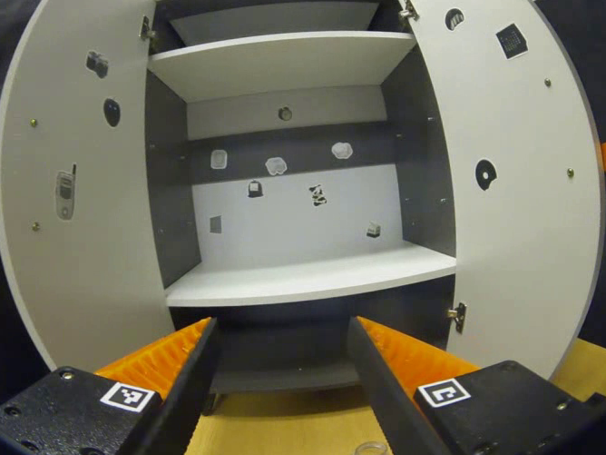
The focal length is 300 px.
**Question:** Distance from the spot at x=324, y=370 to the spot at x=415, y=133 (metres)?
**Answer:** 0.536 metres

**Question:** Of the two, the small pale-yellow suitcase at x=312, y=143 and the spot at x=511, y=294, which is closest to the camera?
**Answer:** no small pale-yellow suitcase in view

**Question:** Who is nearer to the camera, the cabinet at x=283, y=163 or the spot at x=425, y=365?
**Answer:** the spot at x=425, y=365

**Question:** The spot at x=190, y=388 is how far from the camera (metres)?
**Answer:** 0.091 metres

